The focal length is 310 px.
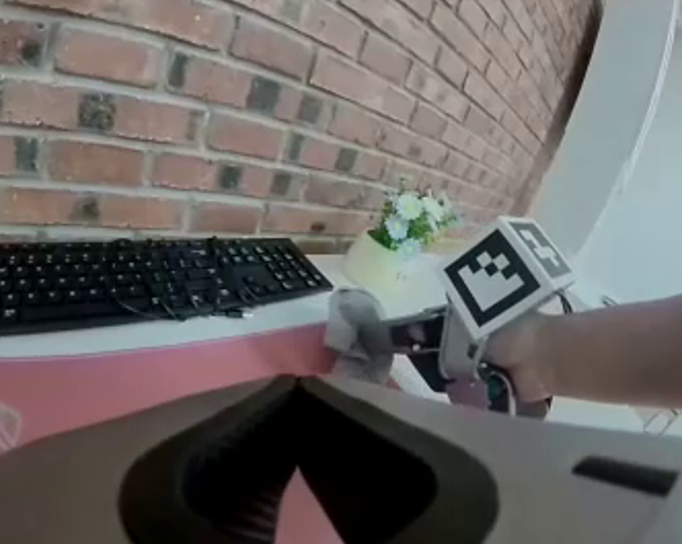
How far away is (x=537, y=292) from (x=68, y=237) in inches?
18.32

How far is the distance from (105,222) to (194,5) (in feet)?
0.905

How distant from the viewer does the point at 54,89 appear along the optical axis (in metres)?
0.192

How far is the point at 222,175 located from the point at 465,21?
54.7 cm

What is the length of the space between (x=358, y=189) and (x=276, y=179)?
18.1 centimetres

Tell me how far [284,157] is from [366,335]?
27.2 cm

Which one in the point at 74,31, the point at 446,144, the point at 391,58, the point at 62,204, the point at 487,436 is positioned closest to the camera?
the point at 487,436

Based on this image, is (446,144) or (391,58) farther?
(446,144)

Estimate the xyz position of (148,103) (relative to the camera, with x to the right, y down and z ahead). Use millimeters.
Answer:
(-207, -181, 264)

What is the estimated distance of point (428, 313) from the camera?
264mm

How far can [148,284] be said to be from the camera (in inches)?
11.01

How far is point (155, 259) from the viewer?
0.310 m

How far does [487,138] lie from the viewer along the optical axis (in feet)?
2.496

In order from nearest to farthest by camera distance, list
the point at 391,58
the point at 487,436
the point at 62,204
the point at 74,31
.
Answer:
the point at 487,436
the point at 74,31
the point at 62,204
the point at 391,58

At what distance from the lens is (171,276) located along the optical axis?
0.996 feet

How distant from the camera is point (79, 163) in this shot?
9.87 inches

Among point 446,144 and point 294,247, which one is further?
point 446,144

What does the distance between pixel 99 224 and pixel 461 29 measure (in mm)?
698

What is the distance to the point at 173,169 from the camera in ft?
1.074

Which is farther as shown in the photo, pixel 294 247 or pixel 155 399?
pixel 294 247

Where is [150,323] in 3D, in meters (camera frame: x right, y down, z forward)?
(-0.182, 0.055, 0.267)

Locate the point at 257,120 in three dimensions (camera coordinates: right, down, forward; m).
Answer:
(-0.105, -0.197, 0.359)

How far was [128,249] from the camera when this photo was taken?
0.992 ft
